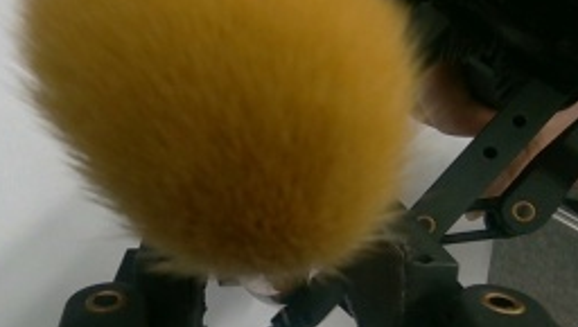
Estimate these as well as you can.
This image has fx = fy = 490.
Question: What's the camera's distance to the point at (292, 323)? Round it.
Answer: The point at (292, 323) is at a depth of 13 cm.

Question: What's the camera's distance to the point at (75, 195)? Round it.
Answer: The point at (75, 195) is at a depth of 23 cm.

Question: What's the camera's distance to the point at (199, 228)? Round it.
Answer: The point at (199, 228) is at a depth of 6 cm.

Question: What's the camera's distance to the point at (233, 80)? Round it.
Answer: The point at (233, 80) is at a depth of 6 cm.

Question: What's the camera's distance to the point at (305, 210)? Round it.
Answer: The point at (305, 210) is at a depth of 7 cm.

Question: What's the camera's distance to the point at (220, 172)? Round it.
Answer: The point at (220, 172) is at a depth of 6 cm.

